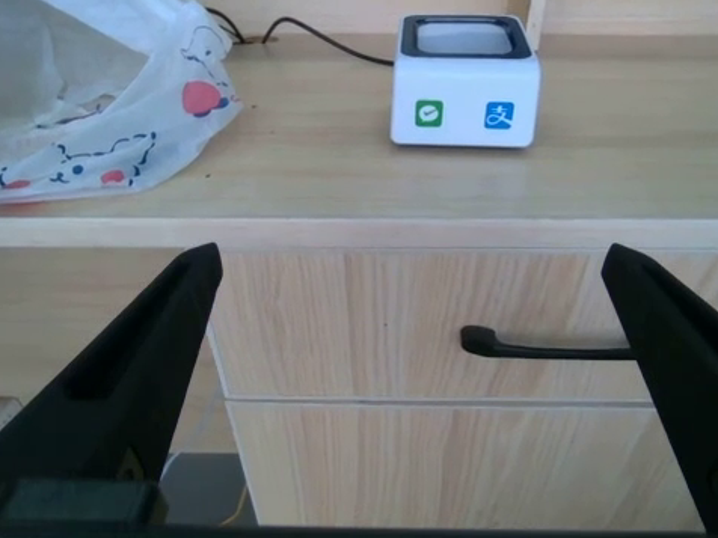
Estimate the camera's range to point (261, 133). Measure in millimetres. 342 mm
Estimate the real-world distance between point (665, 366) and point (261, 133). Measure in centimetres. 30.0 cm
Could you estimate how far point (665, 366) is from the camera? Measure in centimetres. 9.8 cm
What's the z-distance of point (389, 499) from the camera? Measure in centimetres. 40.2 cm
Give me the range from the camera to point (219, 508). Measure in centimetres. 103.3 cm
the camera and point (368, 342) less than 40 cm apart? yep
